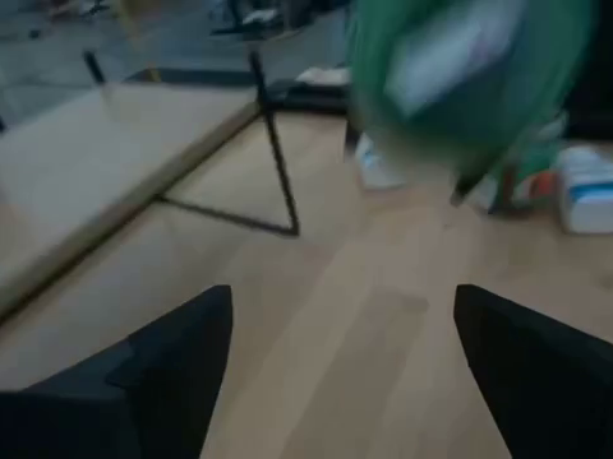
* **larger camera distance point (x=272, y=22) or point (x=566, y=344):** point (x=272, y=22)
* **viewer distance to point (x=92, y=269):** 42.6 cm
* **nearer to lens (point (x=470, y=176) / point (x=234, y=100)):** point (x=470, y=176)
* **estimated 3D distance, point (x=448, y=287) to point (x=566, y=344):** 27.4 cm
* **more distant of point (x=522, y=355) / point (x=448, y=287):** point (x=448, y=287)
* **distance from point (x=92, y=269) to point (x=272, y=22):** 415.6 cm
